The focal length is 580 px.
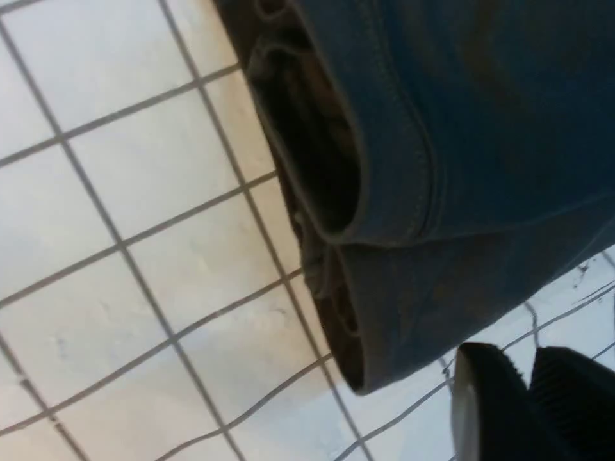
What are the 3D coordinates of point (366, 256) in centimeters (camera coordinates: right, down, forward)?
(1.8, 0.8, 17.9)

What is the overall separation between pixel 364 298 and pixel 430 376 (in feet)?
0.307

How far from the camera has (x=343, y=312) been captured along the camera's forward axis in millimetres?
214

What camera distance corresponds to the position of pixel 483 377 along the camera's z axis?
99 millimetres

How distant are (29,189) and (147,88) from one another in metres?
0.049

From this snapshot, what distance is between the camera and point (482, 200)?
0.166 meters

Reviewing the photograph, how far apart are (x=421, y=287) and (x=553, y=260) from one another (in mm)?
55

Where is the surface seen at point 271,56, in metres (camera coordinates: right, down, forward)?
(-0.011, -0.052, 0.175)

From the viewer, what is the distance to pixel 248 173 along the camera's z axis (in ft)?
0.683

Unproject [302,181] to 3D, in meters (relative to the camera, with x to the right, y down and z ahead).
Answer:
(-0.001, -0.015, 0.171)

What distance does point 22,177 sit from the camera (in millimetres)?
181

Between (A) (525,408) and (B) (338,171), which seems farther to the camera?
(B) (338,171)

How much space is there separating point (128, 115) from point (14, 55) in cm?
3.6

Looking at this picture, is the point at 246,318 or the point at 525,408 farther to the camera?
the point at 246,318

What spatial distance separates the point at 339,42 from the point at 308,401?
149mm

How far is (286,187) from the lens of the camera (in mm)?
210

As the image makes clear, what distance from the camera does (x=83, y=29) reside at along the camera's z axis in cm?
17.9

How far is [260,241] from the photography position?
21.6 cm

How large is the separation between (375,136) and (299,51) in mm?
39

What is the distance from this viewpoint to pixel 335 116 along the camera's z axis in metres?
0.184
